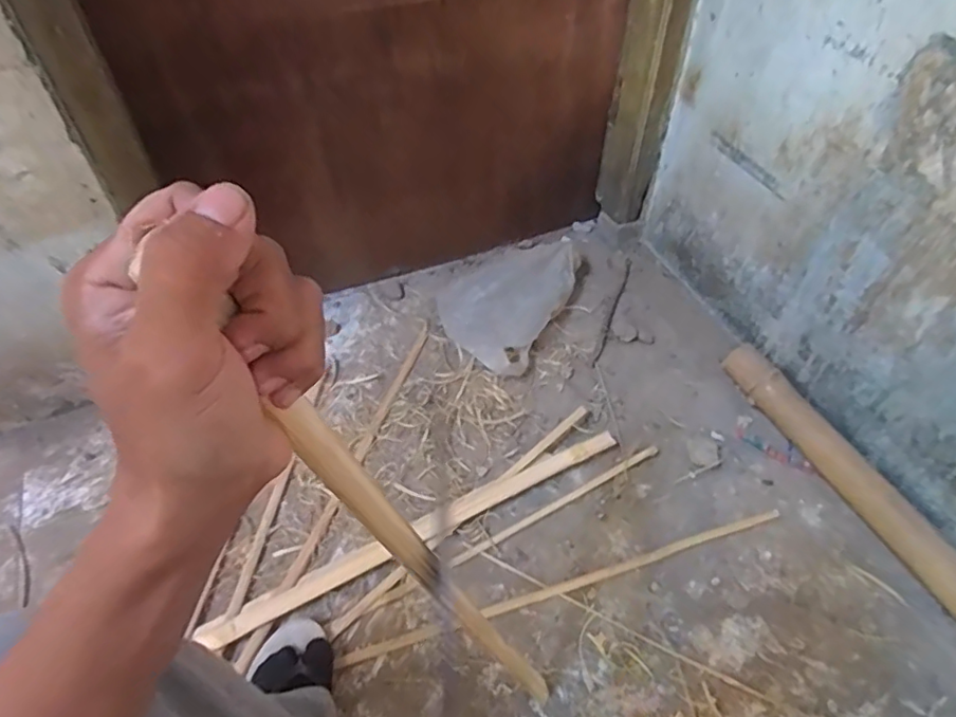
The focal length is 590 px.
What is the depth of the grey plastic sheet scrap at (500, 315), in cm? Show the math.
Endpoints: (567, 239), (488, 368)
Real size ~ 28.4 cm
Apparent size = sqrt((567 - 488)**2 + (368 - 239)**2) = 151 px
Depth = focal length * real size / apparent size = 590 * 28.4 / 151 = 111.0 cm
